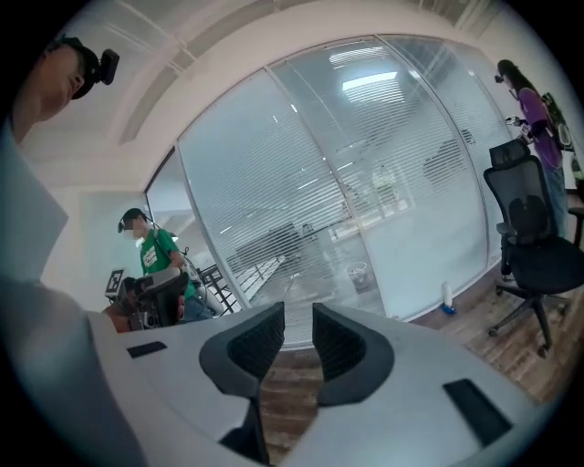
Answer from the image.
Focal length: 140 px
Q: What distance is the point at column 293, row 341 from the camera at?
A: 104.5 cm
Q: What distance is the blinds located at column 366, row 172 from the camera at?
A: 67.0 cm
Q: What distance is the point at column 231, row 204 from the camera at?
A: 90.2 cm
Q: What distance is the point at column 262, row 247 from the camera at?
A: 91.3 cm
Q: What distance is the point at column 232, row 269 from the camera at?
A: 101.2 cm
Q: What distance is the point at column 377, row 150 from the camera at?
A: 63.0 cm
